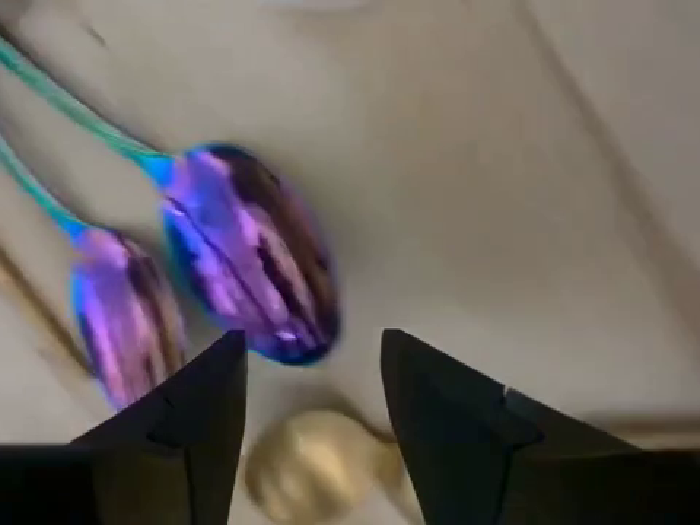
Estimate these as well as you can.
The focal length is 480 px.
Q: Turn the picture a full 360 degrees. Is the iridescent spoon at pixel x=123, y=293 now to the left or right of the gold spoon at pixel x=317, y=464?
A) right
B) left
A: B
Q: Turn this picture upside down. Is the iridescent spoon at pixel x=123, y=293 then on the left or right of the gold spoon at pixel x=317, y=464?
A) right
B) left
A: A
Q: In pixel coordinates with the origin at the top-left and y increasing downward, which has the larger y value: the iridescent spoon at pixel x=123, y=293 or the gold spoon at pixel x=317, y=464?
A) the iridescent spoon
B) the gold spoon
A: B
